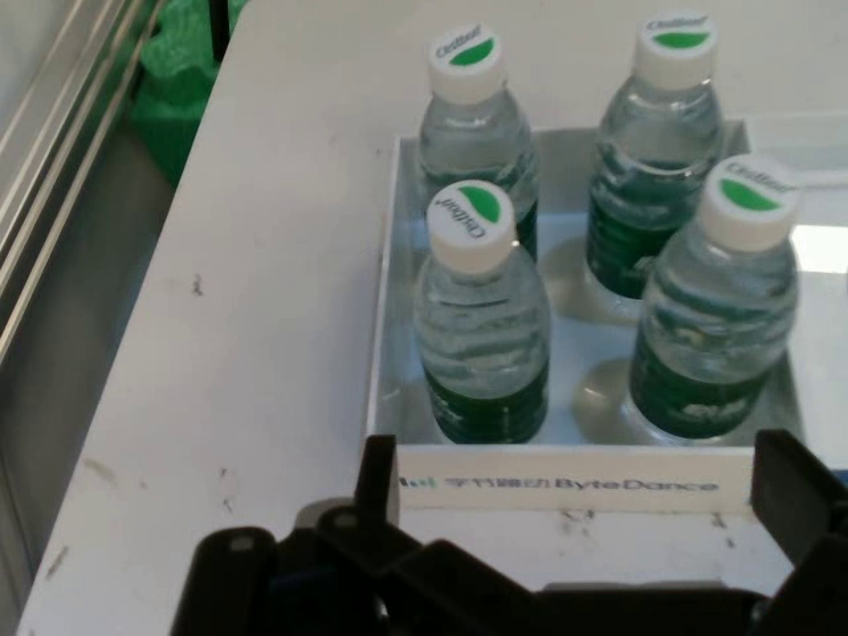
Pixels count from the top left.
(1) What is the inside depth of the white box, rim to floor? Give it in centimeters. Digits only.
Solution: 7.9
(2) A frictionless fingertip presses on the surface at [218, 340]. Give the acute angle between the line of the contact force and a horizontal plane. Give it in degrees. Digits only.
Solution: 90
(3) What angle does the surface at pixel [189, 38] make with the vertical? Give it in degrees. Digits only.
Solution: 86
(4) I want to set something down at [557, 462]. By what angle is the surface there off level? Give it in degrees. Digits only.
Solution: 89
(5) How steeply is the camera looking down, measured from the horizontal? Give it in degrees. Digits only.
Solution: 58
